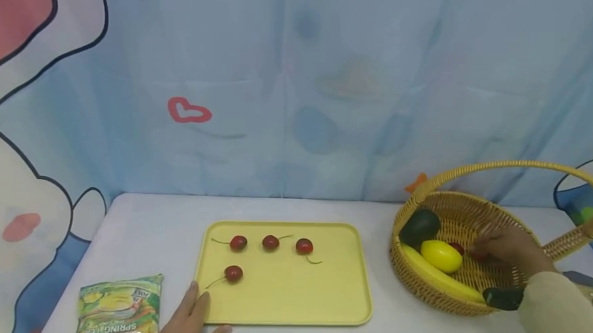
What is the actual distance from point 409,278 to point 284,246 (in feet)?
0.766

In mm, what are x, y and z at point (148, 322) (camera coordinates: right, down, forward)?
(-236, 276, 500)

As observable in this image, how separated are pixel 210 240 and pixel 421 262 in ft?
1.285

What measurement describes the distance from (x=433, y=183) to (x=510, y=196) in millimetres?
381

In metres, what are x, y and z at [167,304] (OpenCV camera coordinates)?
(-0.219, 0.261, 0.538)

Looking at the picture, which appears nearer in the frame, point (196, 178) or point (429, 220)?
point (429, 220)

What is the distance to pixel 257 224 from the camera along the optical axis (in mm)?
668

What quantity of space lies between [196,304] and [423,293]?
1.229ft

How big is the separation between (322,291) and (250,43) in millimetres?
465

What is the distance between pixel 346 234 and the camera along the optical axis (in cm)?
64.5

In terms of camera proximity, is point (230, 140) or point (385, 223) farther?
point (385, 223)

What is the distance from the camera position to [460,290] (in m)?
0.517

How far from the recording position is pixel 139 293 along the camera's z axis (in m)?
0.527

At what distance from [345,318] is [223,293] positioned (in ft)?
0.706

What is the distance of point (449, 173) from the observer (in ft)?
1.492

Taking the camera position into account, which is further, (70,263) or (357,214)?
(357,214)

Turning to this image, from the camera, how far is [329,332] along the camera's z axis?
1.691 feet

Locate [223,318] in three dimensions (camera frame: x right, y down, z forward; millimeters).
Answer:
(-121, 281, 525)

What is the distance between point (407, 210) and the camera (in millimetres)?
535

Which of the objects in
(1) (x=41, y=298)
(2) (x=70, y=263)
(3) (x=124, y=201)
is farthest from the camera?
(3) (x=124, y=201)

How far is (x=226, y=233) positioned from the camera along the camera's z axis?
2.109 ft

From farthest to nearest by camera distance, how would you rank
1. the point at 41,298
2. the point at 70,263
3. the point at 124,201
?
the point at 124,201
the point at 70,263
the point at 41,298

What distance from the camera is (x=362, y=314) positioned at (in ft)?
1.771
